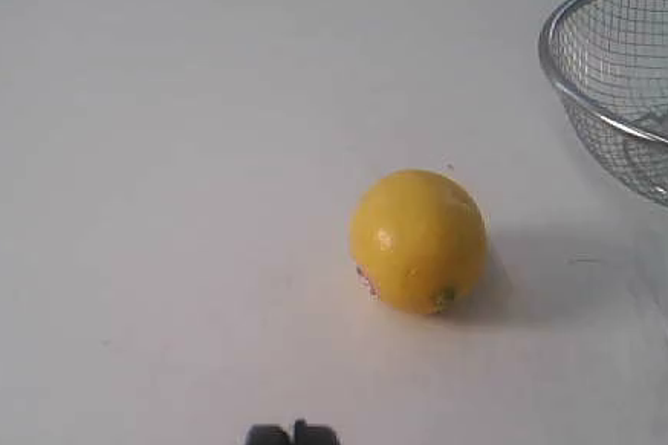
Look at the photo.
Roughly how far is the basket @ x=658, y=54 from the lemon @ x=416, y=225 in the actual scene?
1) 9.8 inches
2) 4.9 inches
1) 9.8 inches
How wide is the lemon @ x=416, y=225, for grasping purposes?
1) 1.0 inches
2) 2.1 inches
2) 2.1 inches
